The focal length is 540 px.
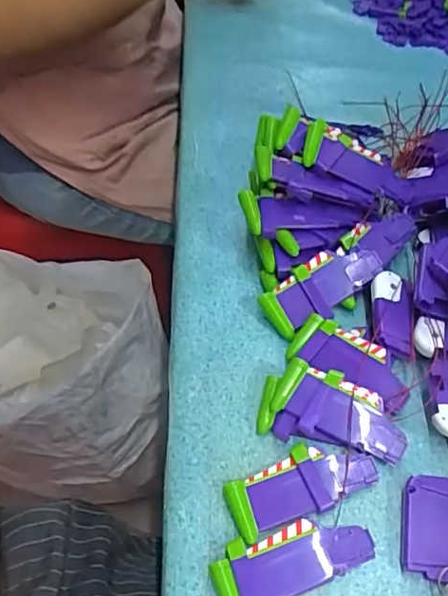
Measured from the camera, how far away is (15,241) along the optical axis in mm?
919

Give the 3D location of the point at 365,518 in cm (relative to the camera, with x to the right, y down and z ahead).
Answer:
(8.5, 13.4, 30.3)

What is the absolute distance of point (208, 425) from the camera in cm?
35.5

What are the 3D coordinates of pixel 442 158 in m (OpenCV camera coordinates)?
(0.188, -0.118, 0.460)

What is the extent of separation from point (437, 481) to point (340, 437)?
0.215ft

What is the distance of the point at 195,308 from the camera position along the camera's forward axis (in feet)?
1.37

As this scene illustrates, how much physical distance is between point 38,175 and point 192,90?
1.009 ft

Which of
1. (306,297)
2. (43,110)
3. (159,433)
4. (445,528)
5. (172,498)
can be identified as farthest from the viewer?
(159,433)

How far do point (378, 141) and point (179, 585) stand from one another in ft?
1.26

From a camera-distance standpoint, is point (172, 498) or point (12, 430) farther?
point (12, 430)

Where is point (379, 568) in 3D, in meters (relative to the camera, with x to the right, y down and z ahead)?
(0.089, 0.157, 0.282)

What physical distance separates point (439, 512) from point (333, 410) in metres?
0.09

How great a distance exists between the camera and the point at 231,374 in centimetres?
37.7

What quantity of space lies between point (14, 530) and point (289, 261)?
10.46 inches

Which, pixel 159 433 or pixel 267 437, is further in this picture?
pixel 159 433

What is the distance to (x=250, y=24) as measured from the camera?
0.67m

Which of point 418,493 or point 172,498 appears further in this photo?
point 172,498

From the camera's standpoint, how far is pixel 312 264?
400 millimetres

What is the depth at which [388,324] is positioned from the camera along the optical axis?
0.36m

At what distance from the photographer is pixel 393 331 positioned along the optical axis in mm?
360

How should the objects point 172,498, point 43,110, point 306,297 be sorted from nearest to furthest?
point 172,498 < point 306,297 < point 43,110

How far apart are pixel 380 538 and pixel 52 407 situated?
532 millimetres

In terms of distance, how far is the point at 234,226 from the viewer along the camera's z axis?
1.541ft
